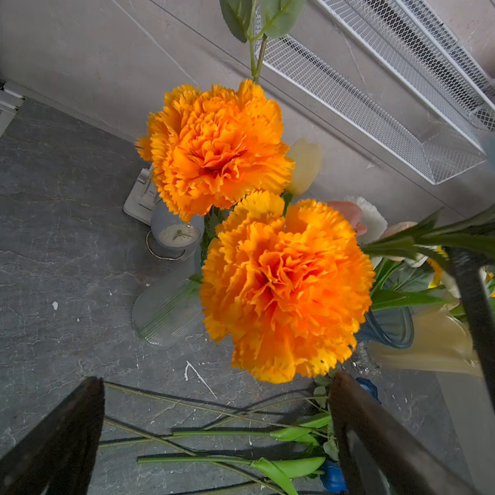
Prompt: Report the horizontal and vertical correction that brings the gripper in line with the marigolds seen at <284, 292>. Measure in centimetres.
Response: right 2.6, up 2.2

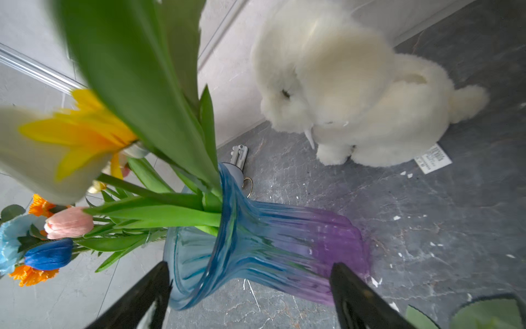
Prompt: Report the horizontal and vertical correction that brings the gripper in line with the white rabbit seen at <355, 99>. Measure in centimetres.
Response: right 7.3, up 6.8

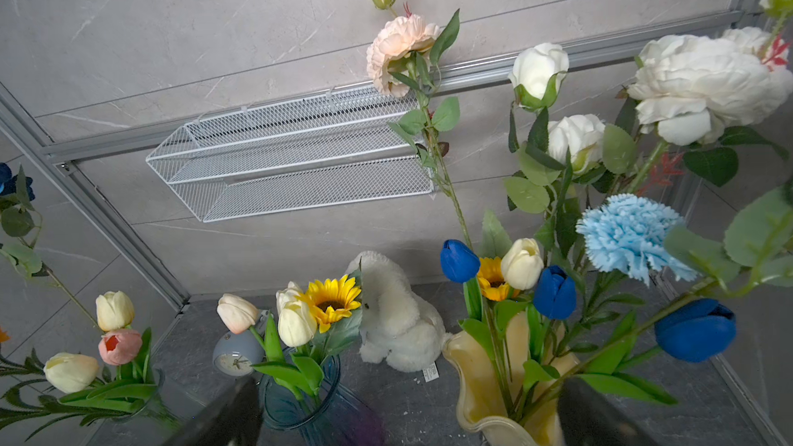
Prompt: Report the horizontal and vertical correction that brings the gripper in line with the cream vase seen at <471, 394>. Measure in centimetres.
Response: right 5.5, down 20.2

